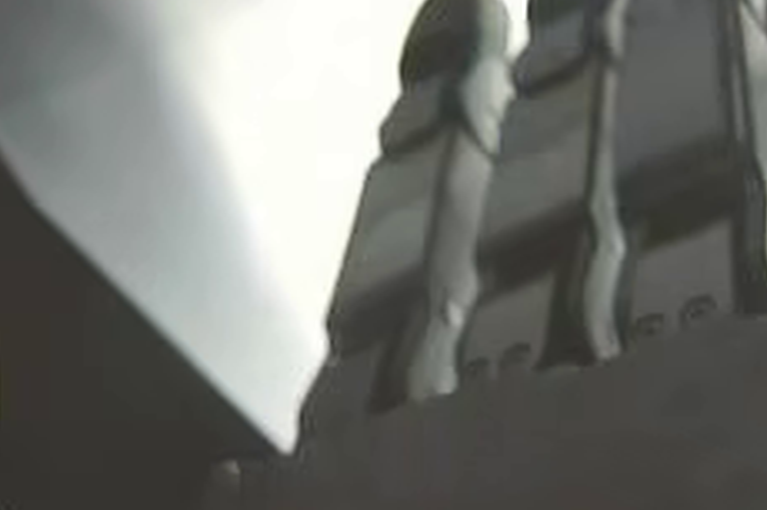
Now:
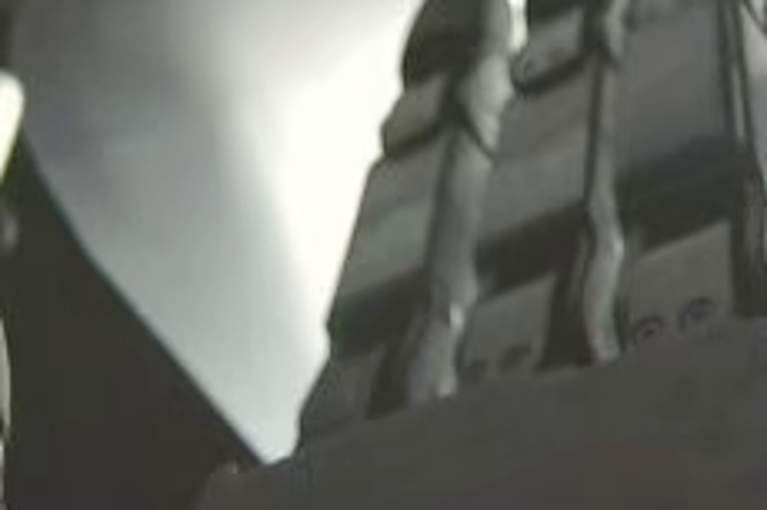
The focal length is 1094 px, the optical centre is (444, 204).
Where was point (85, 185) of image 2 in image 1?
[27, 132]
